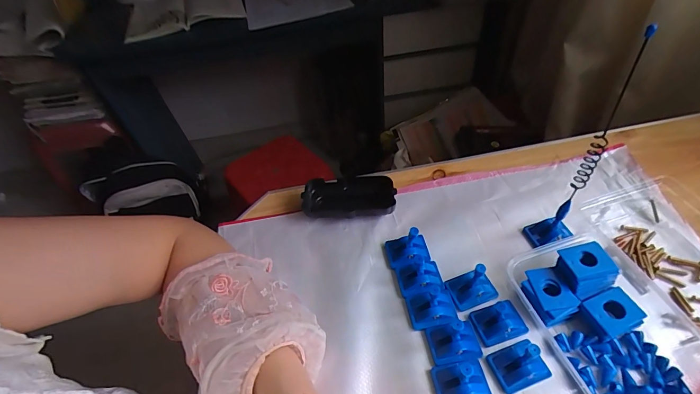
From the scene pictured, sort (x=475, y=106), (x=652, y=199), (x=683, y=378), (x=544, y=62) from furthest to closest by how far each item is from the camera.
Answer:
(x=475, y=106)
(x=544, y=62)
(x=652, y=199)
(x=683, y=378)

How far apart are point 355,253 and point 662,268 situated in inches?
12.45

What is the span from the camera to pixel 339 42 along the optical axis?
111.3 centimetres

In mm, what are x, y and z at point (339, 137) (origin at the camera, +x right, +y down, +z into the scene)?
(-48, -276, 1690)

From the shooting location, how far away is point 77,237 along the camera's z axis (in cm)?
29.0

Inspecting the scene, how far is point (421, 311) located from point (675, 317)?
0.235 m

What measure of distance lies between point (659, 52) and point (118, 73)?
135.0 centimetres

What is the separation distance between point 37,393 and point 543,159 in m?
0.553

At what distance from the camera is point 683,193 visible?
1.422 ft

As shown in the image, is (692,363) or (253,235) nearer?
(692,363)

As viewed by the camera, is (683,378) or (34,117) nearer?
(683,378)

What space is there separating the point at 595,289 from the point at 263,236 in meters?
0.354

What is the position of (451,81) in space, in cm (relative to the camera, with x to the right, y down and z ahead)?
(34.1, -38.7, 120.9)

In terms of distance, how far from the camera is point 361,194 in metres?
0.451

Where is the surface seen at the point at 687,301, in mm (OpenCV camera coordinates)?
(323, 100, 346)

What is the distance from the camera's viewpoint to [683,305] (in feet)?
1.130

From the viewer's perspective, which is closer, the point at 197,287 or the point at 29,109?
the point at 197,287

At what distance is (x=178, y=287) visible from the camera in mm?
322

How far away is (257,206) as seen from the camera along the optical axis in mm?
467

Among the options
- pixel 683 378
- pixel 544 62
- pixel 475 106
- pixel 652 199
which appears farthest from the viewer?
pixel 475 106

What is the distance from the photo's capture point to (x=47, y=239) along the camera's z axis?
0.894ft

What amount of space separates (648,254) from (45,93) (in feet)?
4.968

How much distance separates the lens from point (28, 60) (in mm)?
1062
